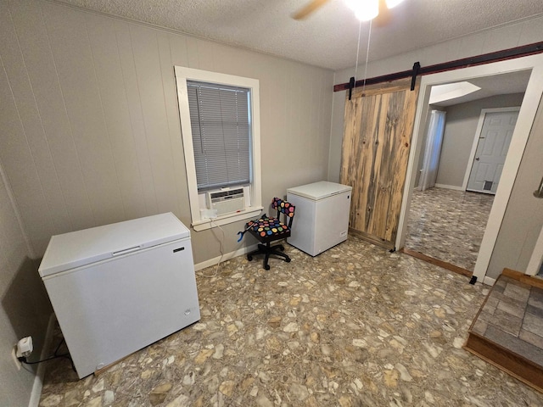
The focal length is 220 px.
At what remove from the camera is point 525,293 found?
6.04 ft

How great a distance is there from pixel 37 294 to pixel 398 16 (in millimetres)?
3352

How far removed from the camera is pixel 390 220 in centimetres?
281

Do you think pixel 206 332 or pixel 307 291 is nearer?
pixel 206 332

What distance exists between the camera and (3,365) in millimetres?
1033

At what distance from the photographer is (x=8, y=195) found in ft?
4.70

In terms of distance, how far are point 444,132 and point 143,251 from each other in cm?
751

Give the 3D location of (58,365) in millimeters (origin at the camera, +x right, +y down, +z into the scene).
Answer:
(-1424, 1084, 1460)

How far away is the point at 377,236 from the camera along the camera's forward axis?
9.81ft

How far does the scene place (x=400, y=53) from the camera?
2418 millimetres

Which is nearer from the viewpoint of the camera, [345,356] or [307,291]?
[345,356]

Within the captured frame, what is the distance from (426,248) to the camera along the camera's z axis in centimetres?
290

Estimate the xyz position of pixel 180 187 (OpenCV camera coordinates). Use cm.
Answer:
(-90, -15, 216)

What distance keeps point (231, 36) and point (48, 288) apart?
225cm

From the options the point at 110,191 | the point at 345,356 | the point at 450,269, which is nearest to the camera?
the point at 345,356

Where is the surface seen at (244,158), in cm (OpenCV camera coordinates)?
(-31, -53, 258)

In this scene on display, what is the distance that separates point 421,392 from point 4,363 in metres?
2.20

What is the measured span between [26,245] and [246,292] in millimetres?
1700

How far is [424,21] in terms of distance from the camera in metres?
1.72

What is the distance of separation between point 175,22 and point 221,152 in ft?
3.63

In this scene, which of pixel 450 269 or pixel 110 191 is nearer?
pixel 110 191

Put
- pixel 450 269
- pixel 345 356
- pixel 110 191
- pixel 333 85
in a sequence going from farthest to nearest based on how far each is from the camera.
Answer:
pixel 333 85 > pixel 450 269 > pixel 110 191 > pixel 345 356

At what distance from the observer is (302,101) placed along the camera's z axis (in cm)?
284
